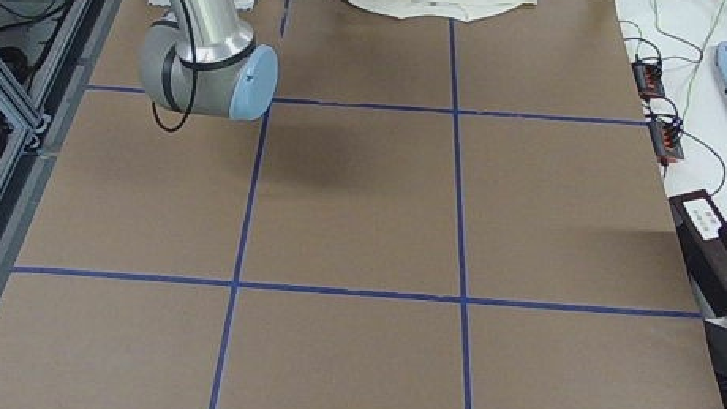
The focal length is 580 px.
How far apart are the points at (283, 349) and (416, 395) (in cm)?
22.4
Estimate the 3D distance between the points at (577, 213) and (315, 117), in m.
0.548
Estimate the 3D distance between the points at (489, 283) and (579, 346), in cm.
17.1
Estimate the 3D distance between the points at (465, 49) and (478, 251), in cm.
49.4
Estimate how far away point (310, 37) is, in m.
1.359
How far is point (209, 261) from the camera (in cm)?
104.6
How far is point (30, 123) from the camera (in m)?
2.120
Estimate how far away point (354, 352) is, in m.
0.956
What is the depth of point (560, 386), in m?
0.929
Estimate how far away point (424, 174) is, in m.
1.151
